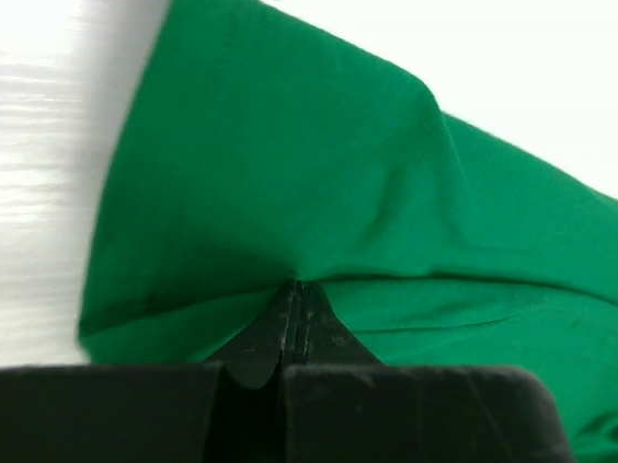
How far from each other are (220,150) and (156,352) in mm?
70

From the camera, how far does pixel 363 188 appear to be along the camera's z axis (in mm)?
147

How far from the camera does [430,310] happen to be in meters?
0.181

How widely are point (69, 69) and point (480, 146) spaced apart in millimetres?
130

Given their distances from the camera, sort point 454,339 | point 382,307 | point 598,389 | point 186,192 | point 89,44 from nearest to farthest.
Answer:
point 89,44, point 186,192, point 382,307, point 454,339, point 598,389

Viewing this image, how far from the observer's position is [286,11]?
4.48 inches

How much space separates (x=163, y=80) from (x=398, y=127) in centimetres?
7.1

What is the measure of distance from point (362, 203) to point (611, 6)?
11.3 cm

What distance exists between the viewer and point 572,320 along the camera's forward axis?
0.233 meters

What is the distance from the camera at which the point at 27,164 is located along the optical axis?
11.1 cm

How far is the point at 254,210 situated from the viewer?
0.136m

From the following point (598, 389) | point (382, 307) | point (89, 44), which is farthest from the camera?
point (598, 389)

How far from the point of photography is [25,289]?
0.418 feet

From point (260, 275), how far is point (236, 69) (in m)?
0.069

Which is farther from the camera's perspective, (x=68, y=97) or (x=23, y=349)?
(x=23, y=349)

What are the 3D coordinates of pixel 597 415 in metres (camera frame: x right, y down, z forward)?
(0.219, 0.140, 0.313)

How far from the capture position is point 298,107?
12.4cm

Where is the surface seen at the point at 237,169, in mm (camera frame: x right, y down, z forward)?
(-21, -18, 127)

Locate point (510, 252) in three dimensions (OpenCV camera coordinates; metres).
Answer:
(0.090, 0.009, 0.187)

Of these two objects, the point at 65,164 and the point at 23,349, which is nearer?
the point at 65,164

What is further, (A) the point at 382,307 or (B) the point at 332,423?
(A) the point at 382,307

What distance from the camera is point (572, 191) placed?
0.182 metres

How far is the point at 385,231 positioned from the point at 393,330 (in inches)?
1.86
